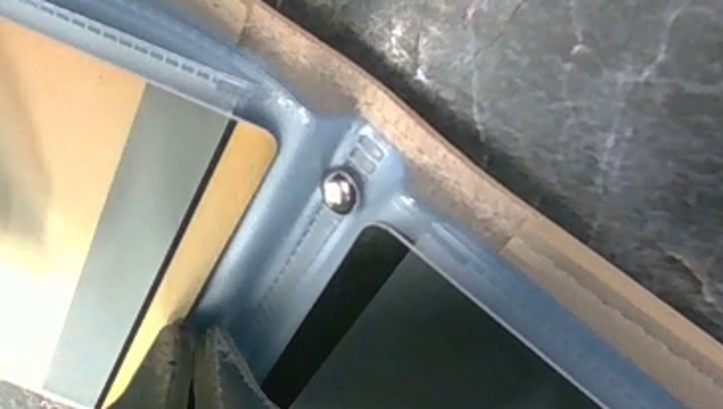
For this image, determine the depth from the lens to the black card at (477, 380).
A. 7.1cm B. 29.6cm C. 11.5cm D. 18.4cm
C.
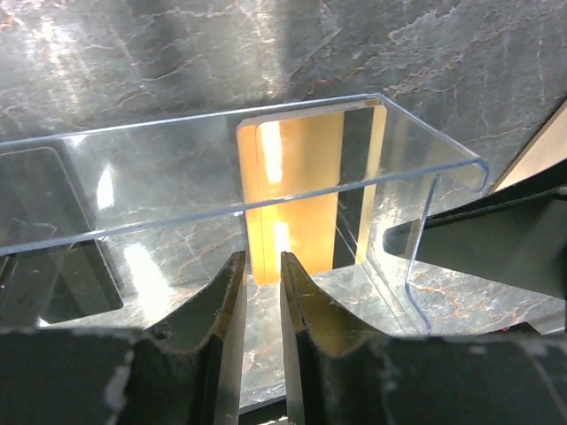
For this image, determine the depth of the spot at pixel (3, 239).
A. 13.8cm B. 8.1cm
A.
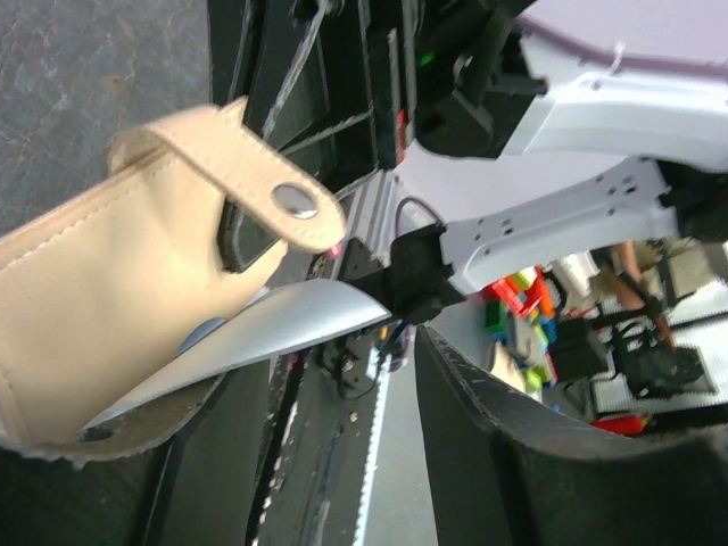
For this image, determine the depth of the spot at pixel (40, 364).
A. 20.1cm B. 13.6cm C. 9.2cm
C.
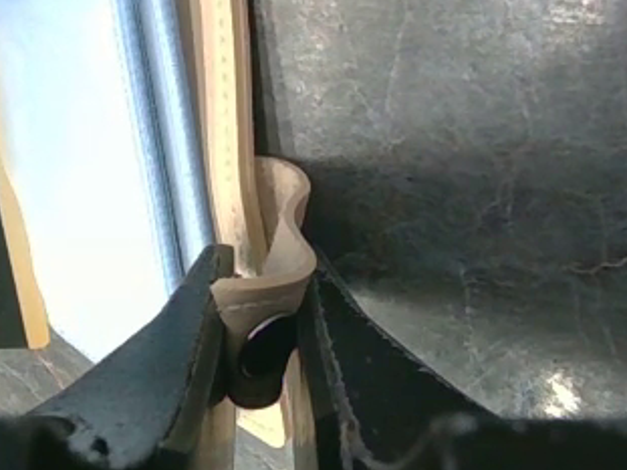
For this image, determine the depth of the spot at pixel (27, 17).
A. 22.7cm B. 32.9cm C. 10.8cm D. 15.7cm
D.
